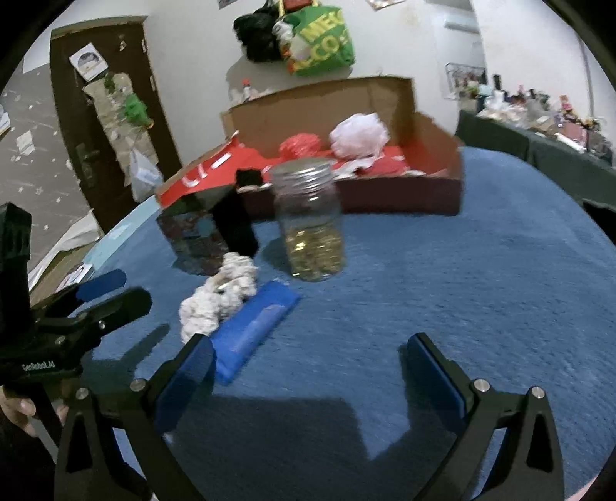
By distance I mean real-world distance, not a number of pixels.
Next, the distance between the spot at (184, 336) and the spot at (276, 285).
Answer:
around 0.068 meters
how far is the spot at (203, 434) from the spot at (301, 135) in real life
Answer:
around 0.400 meters
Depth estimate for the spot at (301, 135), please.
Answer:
around 0.346 meters
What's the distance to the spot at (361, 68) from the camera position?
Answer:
around 0.855 meters
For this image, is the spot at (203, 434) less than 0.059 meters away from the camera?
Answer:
no
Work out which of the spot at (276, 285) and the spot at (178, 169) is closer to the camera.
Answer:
the spot at (276, 285)
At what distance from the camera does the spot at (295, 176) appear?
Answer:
around 0.126 meters
